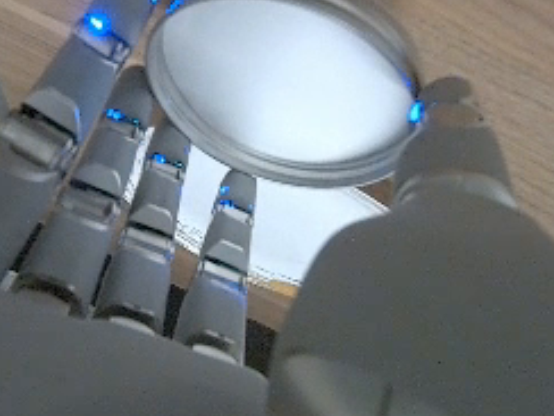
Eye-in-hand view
round white jar lid visible? True or false?
Answer:
true
I'm checking: point (14, 32) further than 0.2 m from the camera? True or false?
Answer:
true
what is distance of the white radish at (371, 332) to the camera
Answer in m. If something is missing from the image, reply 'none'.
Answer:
none
which of point (298, 1) and point (57, 7) does the camera see from farther away
Answer:
point (57, 7)
